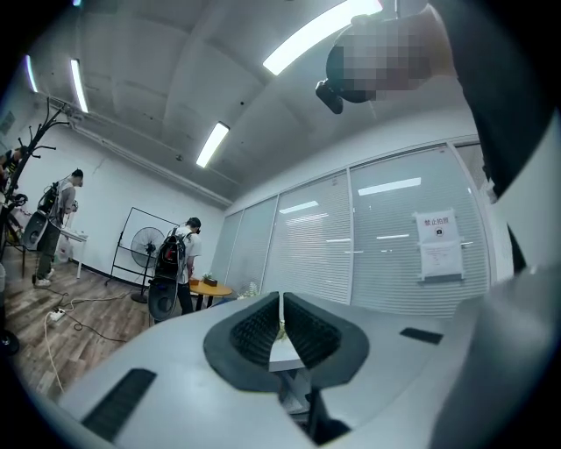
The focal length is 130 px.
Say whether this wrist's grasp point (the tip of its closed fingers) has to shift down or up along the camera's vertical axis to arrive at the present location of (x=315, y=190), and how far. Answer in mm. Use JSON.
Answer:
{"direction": "up", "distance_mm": 482}

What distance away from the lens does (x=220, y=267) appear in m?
2.972

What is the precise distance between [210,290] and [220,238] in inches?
77.59

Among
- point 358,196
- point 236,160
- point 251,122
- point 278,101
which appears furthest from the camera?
point 236,160

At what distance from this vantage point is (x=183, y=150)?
2999mm

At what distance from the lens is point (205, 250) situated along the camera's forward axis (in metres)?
3.414

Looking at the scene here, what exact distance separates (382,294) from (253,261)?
69.07 inches

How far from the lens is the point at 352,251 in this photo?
1.065 meters

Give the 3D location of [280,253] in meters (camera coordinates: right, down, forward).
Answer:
(0.003, 0.373, 1.699)

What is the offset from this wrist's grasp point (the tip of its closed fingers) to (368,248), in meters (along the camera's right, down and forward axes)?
(0.729, 0.150, 0.873)

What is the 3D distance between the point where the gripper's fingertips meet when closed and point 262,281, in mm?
1837

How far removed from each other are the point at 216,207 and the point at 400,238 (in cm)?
418.0

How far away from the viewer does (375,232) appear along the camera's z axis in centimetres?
97.9

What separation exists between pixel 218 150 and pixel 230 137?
2.039 ft

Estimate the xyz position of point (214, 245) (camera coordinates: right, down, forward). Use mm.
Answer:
(-1938, 630, 3604)

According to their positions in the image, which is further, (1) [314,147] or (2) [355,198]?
(1) [314,147]

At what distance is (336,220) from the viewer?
1.285 m

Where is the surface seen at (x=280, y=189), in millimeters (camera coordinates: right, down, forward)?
(-11, -582, 2175)

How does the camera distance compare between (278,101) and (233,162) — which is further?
(233,162)

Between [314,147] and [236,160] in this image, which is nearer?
[314,147]

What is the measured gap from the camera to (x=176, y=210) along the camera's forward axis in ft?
9.846

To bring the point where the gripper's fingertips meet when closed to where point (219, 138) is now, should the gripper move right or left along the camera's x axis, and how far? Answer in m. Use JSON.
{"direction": "left", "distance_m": 0.958}

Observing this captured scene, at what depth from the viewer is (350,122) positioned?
5.021 feet

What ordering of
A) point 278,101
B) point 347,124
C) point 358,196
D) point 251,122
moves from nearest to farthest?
point 358,196, point 347,124, point 278,101, point 251,122

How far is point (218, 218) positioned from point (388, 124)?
430.0 centimetres

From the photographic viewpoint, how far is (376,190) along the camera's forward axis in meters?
1.064

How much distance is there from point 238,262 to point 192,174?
294.4cm
